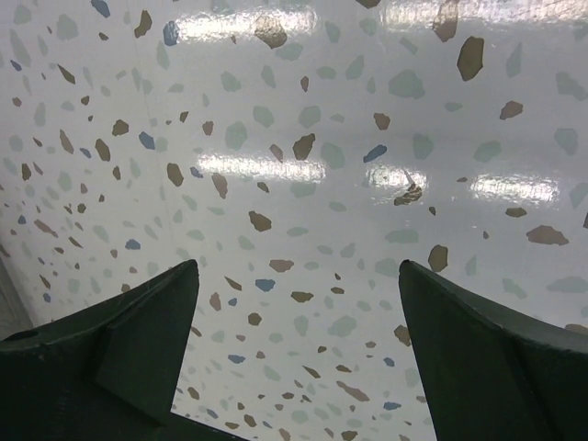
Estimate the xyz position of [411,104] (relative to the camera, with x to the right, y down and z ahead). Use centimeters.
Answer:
(6.2, -6.9, 20.2)

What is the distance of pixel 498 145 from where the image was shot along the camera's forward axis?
196 mm

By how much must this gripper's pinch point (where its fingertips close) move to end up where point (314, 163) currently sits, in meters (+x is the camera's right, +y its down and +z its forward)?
(0.010, -0.059, 0.088)

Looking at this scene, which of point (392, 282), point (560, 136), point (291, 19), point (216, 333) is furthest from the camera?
point (216, 333)

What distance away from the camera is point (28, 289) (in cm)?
43.5

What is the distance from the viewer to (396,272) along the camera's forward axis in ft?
0.823

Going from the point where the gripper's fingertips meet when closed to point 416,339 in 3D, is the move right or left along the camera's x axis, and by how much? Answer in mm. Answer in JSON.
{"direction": "right", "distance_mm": 42}

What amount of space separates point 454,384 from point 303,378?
0.254 meters

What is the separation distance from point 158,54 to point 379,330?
0.254 m

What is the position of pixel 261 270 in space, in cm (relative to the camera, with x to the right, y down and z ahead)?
(-3.2, 3.6, 29.2)

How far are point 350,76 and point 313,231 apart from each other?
10.6cm

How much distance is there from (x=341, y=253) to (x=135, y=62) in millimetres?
198

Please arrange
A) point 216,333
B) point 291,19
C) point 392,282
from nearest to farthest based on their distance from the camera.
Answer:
point 291,19
point 392,282
point 216,333

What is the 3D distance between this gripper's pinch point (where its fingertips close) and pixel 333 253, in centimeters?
11.5

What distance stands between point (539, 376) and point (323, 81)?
0.191m

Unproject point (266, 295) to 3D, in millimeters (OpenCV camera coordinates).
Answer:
(-29, 58, 302)

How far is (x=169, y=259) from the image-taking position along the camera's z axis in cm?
32.5

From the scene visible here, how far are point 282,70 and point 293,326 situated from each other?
0.657 feet

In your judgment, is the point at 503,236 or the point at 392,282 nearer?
the point at 503,236

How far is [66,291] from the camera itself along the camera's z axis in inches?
15.99

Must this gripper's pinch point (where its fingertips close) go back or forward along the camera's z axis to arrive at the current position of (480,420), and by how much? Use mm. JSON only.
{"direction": "back", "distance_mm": 67}

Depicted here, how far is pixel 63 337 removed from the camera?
71mm

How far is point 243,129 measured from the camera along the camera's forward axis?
24.5 cm

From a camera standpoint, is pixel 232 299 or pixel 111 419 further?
pixel 232 299

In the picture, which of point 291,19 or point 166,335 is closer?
point 166,335

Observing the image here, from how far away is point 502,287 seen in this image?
0.751 feet

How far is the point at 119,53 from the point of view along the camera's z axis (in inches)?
9.97
